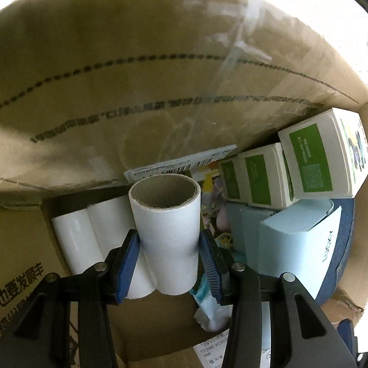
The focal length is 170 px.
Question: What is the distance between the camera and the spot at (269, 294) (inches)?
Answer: 2.5 inches

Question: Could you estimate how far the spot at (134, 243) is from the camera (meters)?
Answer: 0.098 meters

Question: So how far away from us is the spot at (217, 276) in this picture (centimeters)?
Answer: 7.4 centimeters

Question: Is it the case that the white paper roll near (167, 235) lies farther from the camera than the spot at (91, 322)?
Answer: Yes

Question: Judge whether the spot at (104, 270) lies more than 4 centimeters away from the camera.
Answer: Yes

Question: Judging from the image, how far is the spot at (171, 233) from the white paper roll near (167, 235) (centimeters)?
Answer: 0.3 centimeters

